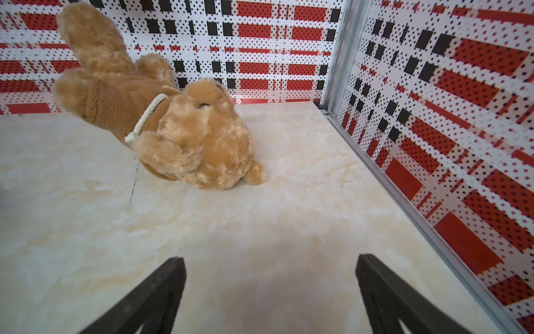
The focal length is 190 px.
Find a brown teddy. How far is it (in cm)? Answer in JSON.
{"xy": [188, 135], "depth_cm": 18.0}
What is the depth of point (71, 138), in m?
0.34
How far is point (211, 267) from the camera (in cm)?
19.5
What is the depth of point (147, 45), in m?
0.38
